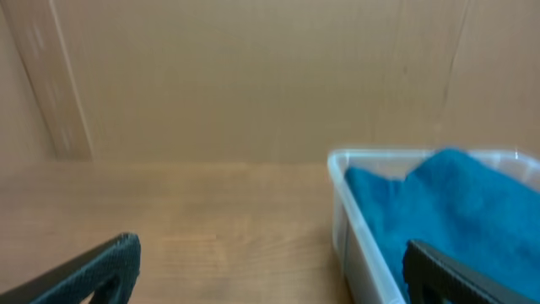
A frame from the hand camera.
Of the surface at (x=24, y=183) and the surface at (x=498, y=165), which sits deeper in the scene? The surface at (x=24, y=183).
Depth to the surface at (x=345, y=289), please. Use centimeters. Around 33.5cm.
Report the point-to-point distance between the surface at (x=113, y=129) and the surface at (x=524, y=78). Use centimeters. Around 92.3cm.
